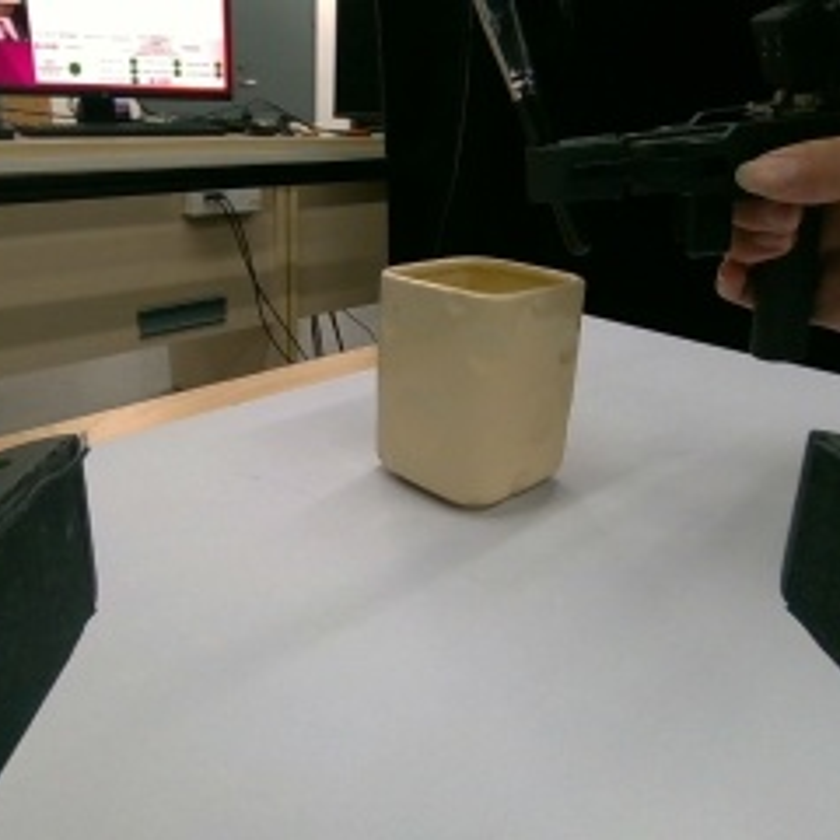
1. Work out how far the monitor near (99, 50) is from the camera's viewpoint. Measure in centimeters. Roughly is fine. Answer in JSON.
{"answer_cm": 165}
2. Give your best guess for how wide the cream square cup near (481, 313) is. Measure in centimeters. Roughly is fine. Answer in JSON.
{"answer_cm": 10}
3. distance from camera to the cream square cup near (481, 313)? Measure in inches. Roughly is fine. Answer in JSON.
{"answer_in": 13}
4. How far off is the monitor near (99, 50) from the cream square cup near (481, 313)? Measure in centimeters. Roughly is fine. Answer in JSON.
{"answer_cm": 163}
